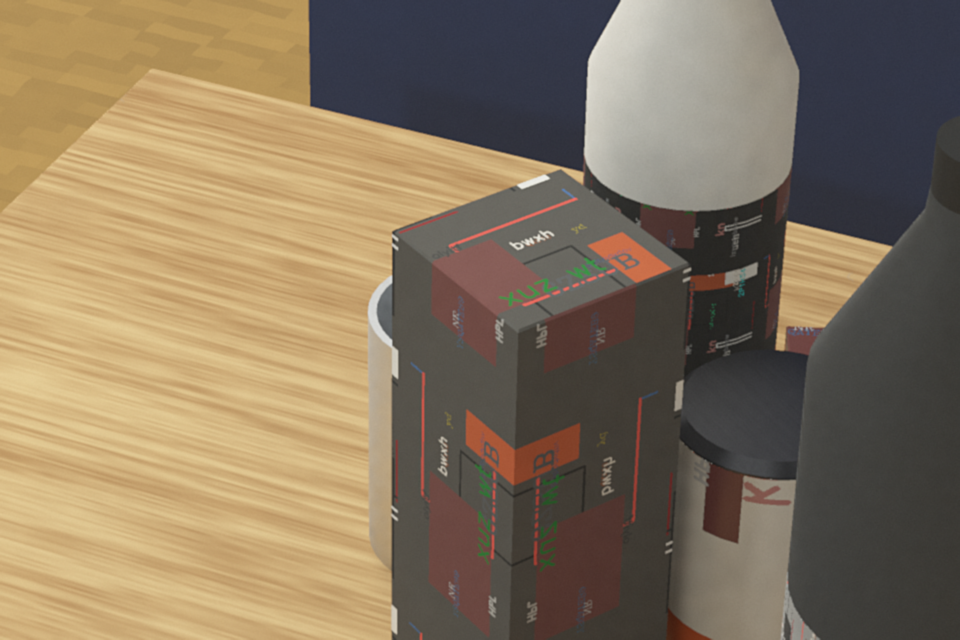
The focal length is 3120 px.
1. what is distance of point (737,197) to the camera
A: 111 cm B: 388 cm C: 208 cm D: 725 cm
A
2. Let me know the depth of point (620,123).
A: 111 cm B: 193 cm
A
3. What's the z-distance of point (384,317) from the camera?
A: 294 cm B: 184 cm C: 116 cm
C
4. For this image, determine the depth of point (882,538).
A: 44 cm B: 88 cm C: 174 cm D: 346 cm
B
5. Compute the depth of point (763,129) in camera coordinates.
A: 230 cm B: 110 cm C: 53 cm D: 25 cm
B
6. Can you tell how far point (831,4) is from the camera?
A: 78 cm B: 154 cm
B
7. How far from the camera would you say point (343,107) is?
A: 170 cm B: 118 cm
A
